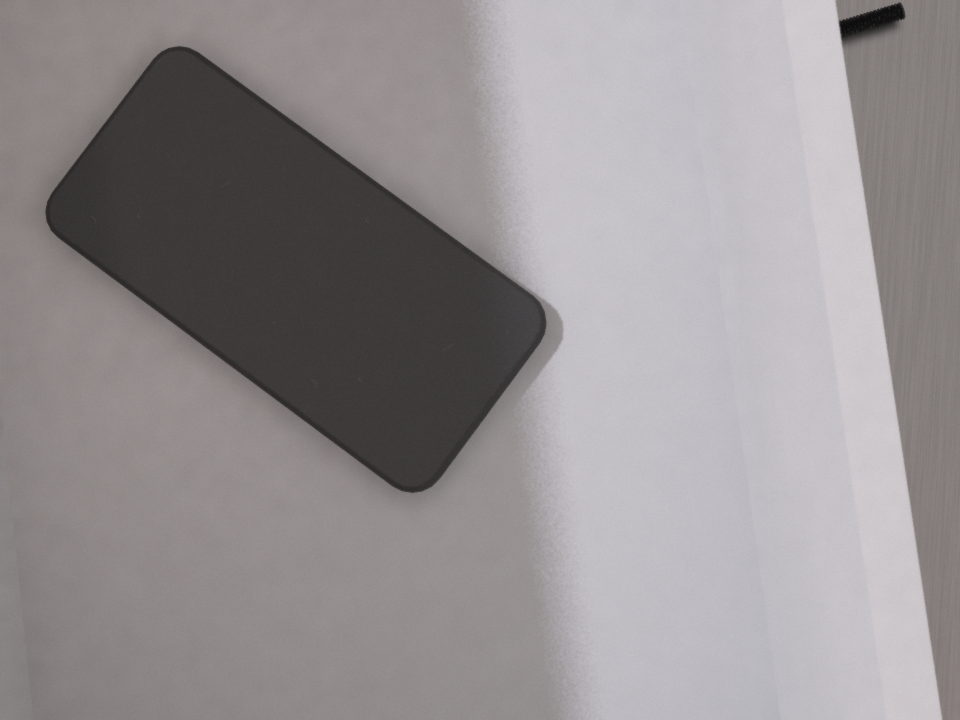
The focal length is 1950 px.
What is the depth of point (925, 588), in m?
0.622
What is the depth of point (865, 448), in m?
0.408
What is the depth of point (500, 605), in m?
0.623
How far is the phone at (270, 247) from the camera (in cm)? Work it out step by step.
Physical size ~ 15.7 cm
Edges: (104, 124), (489, 411)
Size in pixels = sqrt((489 - 104)**2 + (411 - 124)**2) = 480 px
Distance = focal length * physical size / size in pixels = 1950 * 15.7 / 480 = 63.8 cm
